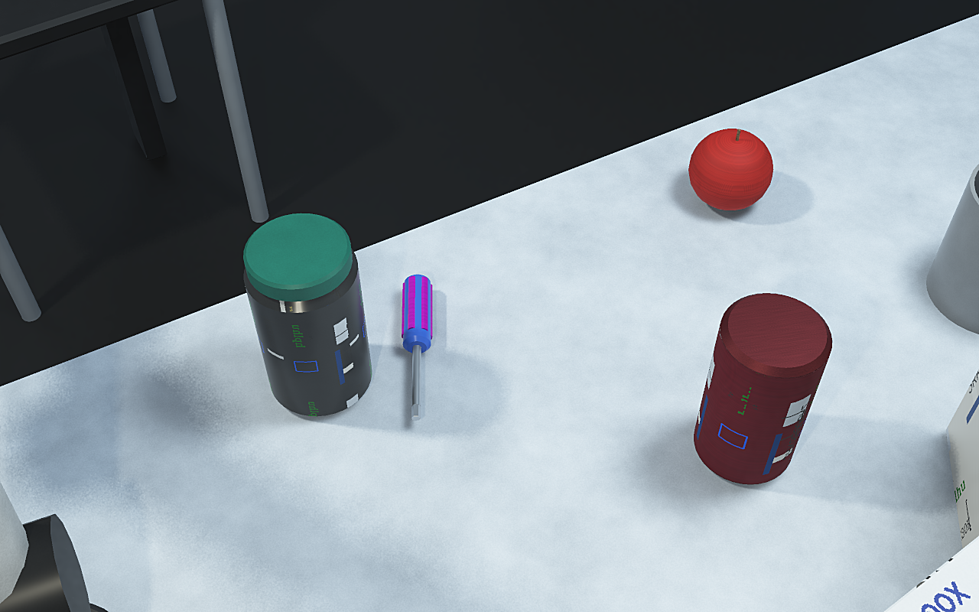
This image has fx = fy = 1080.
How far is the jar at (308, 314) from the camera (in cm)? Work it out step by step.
True size ~ 7.0 cm
Opposite edges: (255, 328), (363, 301)
Apparent size = sqrt((363 - 255)**2 + (328 - 301)**2) = 111 px
Depth = focal length * true size / apparent size = 1080 * 7.0 / 111 = 68.1 cm
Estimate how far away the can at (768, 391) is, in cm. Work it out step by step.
True size ~ 6.4 cm
Opposite edges: (709, 370), (810, 407)
Apparent size = sqrt((810 - 709)**2 + (407 - 370)**2) = 108 px
Depth = focal length * true size / apparent size = 1080 * 6.4 / 108 = 64.0 cm
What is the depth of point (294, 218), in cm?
68.8
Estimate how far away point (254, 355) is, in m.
0.79
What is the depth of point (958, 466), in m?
0.70
